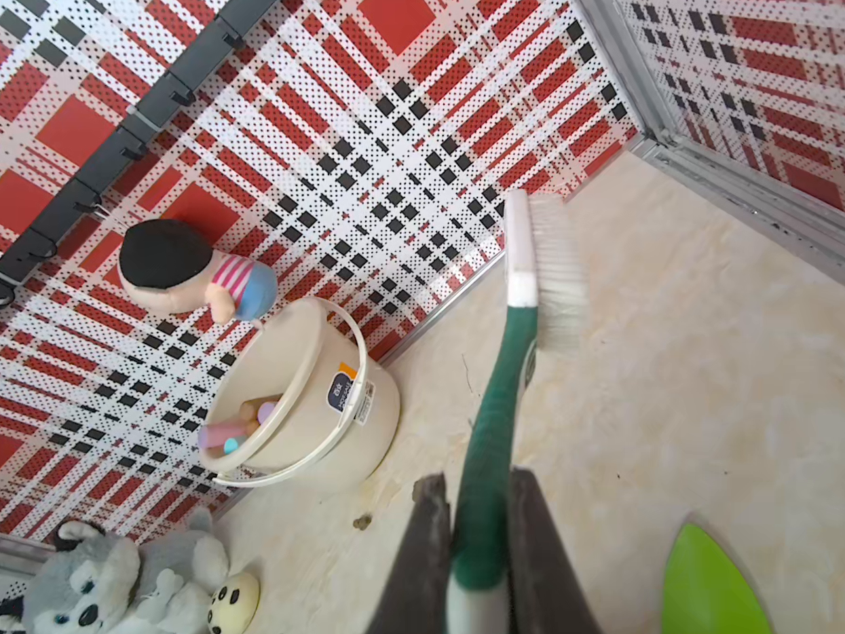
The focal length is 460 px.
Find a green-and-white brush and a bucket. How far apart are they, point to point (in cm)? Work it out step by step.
Green-and-white brush: pixel (545, 273), depth ≈ 16.2 cm
Bucket: pixel (323, 440), depth ≈ 53.9 cm
Gap in the image plane ≈ 28.7 cm
Depth gap = 53.9 - 16.2 = 37.7 cm
Total distance = √(gap in the image plane² + depth gap²) = √(28.7² + 37.7²) = 47.4 cm
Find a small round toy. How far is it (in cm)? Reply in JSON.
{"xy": [233, 607], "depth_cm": 59.1}
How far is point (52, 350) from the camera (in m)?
0.64
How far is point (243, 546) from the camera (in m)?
0.70
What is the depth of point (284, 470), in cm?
51.5
